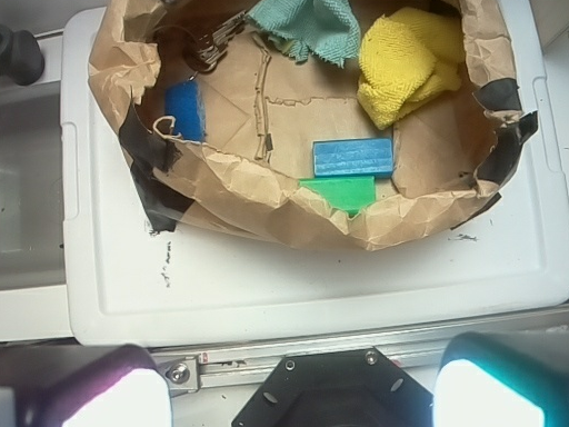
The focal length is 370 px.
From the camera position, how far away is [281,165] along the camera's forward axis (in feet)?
0.960

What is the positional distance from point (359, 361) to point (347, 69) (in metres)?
0.231

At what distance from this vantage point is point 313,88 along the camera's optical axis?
0.305m

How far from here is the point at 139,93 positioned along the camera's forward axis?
0.186 meters

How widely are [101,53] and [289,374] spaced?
0.759 ft

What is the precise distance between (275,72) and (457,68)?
0.472ft

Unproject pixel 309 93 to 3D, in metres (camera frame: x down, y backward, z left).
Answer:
(-0.098, -0.305, -0.020)

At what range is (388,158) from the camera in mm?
277

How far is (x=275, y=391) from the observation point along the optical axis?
245mm

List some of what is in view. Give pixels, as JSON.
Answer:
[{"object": "white desk", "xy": [319, 282]}]

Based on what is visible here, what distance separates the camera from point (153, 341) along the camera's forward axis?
26.9 cm

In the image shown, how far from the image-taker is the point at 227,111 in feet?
0.987

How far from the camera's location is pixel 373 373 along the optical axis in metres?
0.246

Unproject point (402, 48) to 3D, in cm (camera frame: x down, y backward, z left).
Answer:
(-12.4, -27.6, -8.9)
